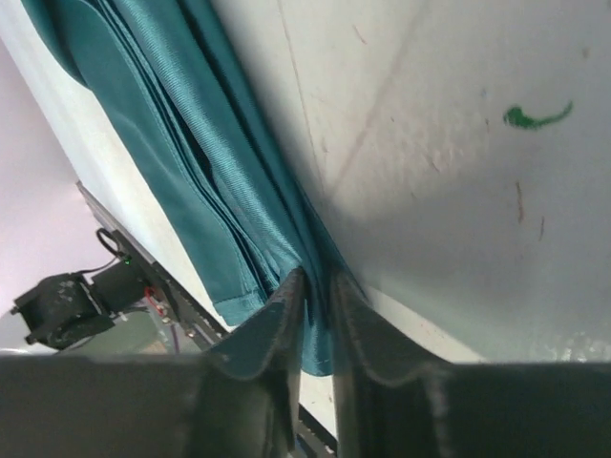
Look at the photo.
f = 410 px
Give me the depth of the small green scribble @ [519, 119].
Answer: 2.9 inches
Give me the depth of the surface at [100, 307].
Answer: 21.6 inches
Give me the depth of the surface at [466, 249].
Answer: 4.0 inches
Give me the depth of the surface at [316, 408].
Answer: 11.2 inches
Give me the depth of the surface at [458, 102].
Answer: 3.3 inches
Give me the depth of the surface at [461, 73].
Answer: 3.1 inches
